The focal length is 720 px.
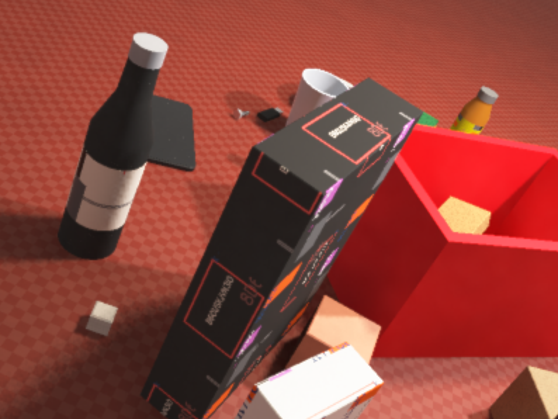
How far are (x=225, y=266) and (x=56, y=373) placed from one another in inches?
7.66

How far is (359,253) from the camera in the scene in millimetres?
787

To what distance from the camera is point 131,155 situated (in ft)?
2.098

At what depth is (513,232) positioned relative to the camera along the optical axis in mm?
975

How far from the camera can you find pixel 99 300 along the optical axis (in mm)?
676

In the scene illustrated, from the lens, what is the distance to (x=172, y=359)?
0.576 meters

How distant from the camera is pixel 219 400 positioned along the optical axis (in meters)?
0.611

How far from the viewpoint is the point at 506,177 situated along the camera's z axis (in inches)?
36.66

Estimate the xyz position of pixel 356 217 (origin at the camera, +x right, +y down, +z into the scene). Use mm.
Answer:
(69, 7, 653)

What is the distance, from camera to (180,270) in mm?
749

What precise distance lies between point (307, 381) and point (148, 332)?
0.261m

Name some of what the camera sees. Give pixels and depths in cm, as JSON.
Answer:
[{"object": "bottle", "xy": [113, 156], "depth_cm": 63.6}, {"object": "block", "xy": [101, 318], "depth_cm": 63.5}, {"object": "phone", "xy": [172, 134], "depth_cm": 92.4}, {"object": "box", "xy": [276, 246], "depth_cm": 48.4}]

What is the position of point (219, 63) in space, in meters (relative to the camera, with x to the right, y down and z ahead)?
(-0.095, -0.233, 1.148)
